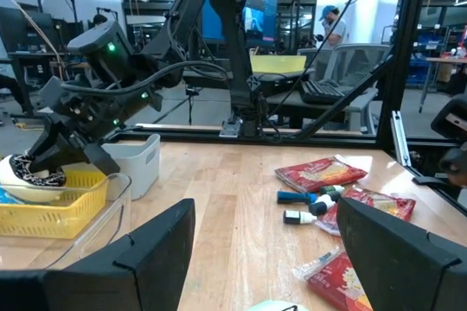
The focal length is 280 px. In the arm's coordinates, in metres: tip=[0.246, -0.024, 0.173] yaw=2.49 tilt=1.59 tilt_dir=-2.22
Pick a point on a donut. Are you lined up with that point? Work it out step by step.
Donut: pixel (34, 171)
Where the gripper would land if lowered vertically: below the image
Gap right in the image ≈ -0.298 m
Gap up in the image ≈ 0.263 m
Image right, in the arm's axes = (cos(yaw), sin(yaw)) = (cos(2.49), sin(2.49)) = (-0.795, 0.606)
Image up, in the arm's axes = (-sin(yaw), cos(yaw)) = (-0.606, -0.795)
Move = gap right × image right + gap up × image up = -0.298 × (-0.795, 0.606) + 0.263 × (-0.606, -0.795) = (0.078, -0.390) m
Goal = tip + move = (0.246, -0.024) + (0.078, -0.390) = (0.324, -0.414) m
Length of the move = √(0.078² + (-0.390)²) = 0.398 m
Lined up (within 0.02 m)? 0.398 ≥ 0.02, so no
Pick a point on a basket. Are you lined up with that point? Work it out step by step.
Basket: pixel (42, 203)
Where the gripper would land if lowered vertically: below the image
Gap right in the image ≈ -0.275 m
Gap up in the image ≈ 0.237 m
Image right, in the arm's axes = (cos(yaw), sin(yaw)) = (cos(2.49), sin(2.49)) = (-0.795, 0.606)
Image up, in the arm's axes = (-sin(yaw), cos(yaw)) = (-0.606, -0.795)
Move = gap right × image right + gap up × image up = -0.275 × (-0.795, 0.606) + 0.237 × (-0.606, -0.795) = (0.075, -0.355) m
Goal = tip + move = (0.246, -0.024) + (0.075, -0.355) = (0.321, -0.379) m
Length of the move = √(0.075² + (-0.355)²) = 0.363 m
Lined up (within 0.02 m)? 0.363 ≥ 0.02, so no
